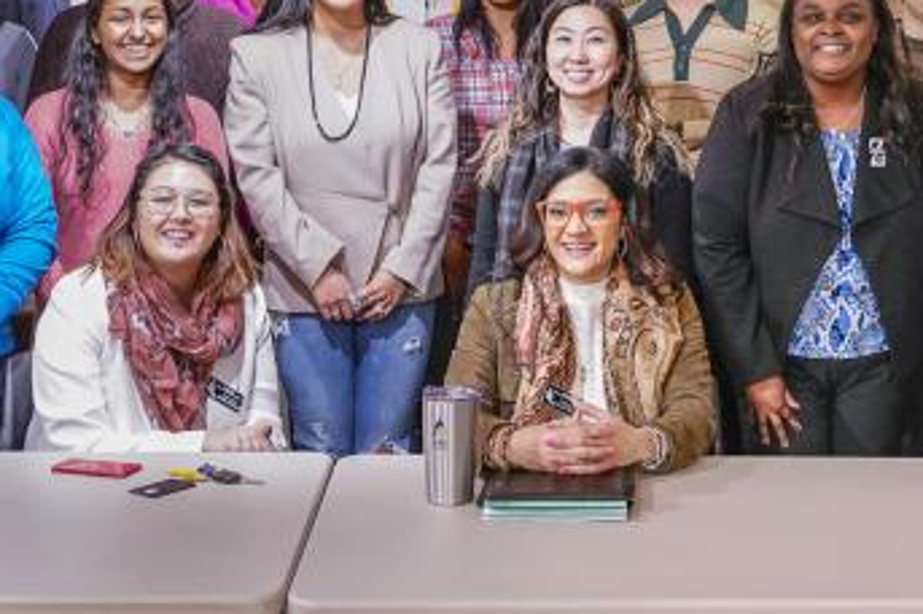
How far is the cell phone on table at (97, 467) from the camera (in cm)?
264.6
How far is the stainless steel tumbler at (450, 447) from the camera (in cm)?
247.3
